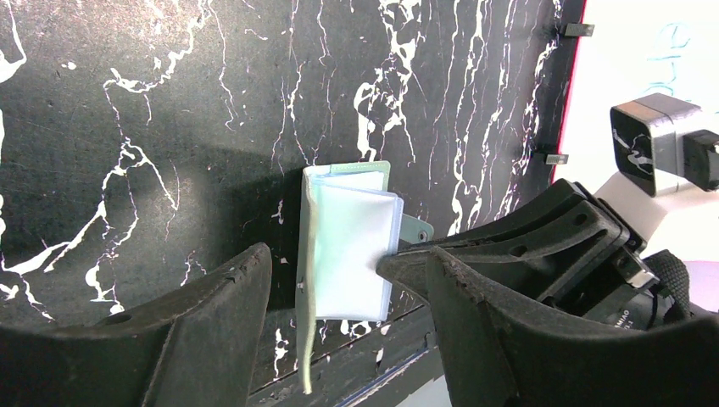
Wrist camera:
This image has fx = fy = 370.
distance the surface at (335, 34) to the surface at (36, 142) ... 0.160 m
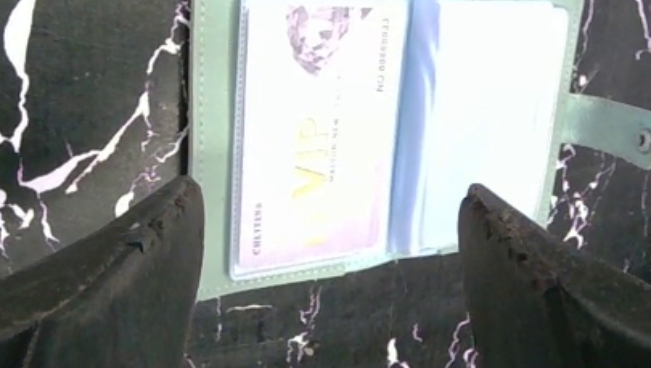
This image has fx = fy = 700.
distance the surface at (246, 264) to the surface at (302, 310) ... 0.039 m
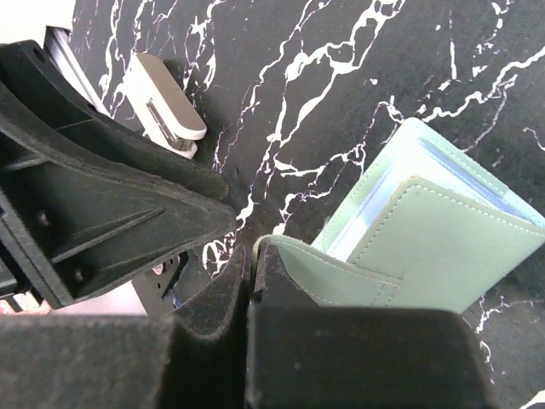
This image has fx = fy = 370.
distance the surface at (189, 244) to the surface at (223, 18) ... 0.190 m
